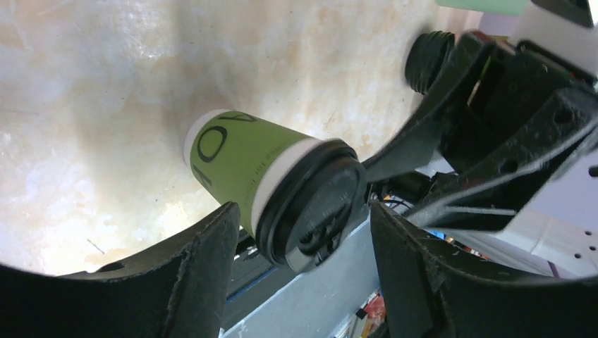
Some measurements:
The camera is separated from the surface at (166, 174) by 9.1 inches.
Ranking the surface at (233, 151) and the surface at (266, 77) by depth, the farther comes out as the surface at (266, 77).
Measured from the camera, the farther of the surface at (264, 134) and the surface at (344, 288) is the surface at (344, 288).
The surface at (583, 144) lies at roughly 5.8 inches from the camera.
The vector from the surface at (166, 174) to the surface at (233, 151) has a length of 2.9 inches.
